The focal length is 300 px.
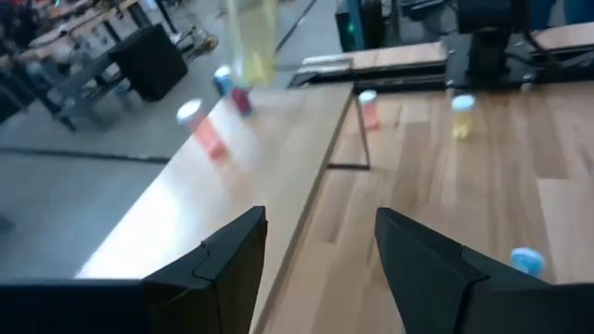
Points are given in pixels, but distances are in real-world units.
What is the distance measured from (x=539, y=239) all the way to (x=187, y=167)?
0.388 m

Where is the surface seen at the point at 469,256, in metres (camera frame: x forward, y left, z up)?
(0.070, -0.040, -0.020)

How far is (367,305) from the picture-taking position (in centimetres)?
32.2

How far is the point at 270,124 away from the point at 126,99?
365.8cm

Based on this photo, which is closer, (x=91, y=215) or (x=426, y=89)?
(x=426, y=89)

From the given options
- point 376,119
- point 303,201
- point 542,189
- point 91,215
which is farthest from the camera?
point 91,215

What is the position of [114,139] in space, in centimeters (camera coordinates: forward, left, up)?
(275.4, 170.1, 27.6)

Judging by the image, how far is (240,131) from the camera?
361 millimetres

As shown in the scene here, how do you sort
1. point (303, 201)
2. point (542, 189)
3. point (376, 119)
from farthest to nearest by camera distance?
point (376, 119) > point (542, 189) > point (303, 201)

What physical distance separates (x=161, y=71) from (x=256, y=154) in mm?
3223

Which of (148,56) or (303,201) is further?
(148,56)

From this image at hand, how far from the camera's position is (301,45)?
291.3 centimetres

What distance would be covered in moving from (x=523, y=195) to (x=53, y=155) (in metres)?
3.748

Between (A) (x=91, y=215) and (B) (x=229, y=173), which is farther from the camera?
(A) (x=91, y=215)

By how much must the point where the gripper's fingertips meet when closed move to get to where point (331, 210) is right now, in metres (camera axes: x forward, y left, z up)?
(0.315, -0.036, -0.038)

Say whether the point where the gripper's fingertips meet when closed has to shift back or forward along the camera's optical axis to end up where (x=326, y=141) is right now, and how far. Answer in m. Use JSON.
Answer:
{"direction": "forward", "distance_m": 0.191}

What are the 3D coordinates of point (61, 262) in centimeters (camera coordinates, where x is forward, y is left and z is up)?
(179.7, 143.4, -56.0)

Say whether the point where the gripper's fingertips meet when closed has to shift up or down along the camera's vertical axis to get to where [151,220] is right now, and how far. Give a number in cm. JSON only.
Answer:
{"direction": "down", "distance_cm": 3.1}

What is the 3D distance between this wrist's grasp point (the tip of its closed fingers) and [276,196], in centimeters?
16.3

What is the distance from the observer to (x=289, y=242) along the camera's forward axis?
0.231 metres

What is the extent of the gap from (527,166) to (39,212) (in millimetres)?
2970

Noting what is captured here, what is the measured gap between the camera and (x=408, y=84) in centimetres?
54.7

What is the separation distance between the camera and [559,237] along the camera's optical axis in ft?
1.016

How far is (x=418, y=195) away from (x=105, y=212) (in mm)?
2192

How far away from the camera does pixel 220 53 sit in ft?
11.478

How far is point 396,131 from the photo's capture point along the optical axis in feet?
1.622

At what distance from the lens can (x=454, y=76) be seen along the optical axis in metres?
0.506
